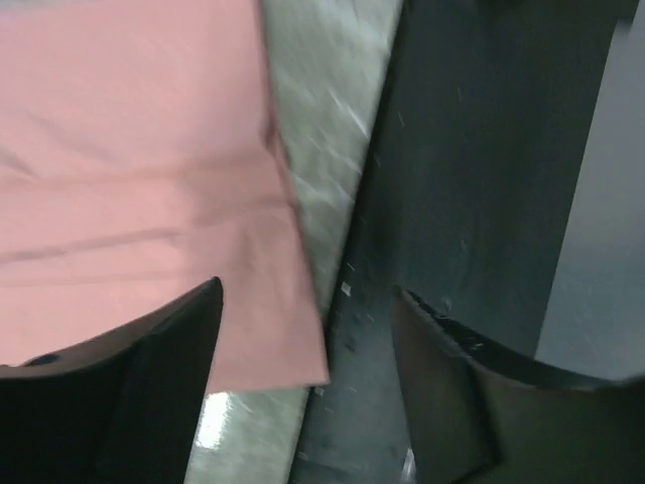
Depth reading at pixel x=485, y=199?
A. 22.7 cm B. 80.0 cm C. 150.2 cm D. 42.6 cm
A
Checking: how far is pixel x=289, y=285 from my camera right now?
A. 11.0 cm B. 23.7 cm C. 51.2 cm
B
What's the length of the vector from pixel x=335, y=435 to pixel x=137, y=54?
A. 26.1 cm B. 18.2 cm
A
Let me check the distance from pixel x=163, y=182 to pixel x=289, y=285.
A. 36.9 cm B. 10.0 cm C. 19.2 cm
B
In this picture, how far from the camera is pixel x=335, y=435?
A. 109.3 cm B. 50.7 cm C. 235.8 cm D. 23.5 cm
D
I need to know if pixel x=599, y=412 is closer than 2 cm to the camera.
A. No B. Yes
A
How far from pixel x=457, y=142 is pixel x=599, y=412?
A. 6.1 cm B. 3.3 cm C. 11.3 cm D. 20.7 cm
D
